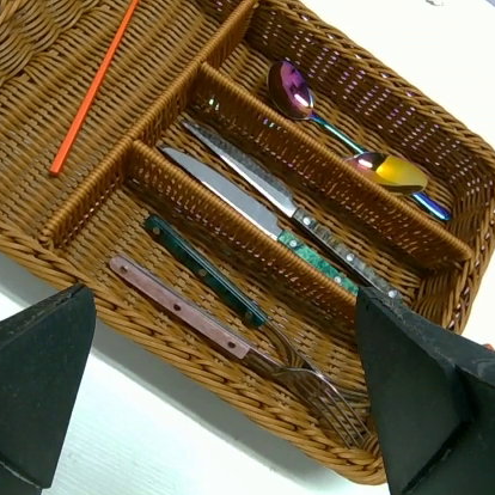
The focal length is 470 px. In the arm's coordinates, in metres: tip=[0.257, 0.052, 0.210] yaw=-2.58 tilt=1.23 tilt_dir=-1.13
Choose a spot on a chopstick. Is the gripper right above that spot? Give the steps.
Chopstick: pixel (85, 107)
Spot straight below the gripper: (157, 345)
Gap right in the image: about -0.059 m
Gap up in the image: about 0.182 m
Image right, in the arm's axes = (cos(yaw), sin(yaw)) = (cos(-2.58), sin(-2.58)) = (-0.846, -0.533)
Image up, in the arm's axes = (-sin(yaw), cos(yaw)) = (0.533, -0.846)
Move = gap right * image right + gap up * image up = -0.059 * (-0.846, -0.533) + 0.182 * (0.533, -0.846) = (0.147, -0.123) m
Goal = tip + move = (0.257, 0.052) + (0.147, -0.123) = (0.404, -0.071) m
Length of the move = sqrt(0.147^2 + (-0.123)^2) = 0.192 m
Lined up (within 0.02 m)? 0.192 >= 0.02, so no
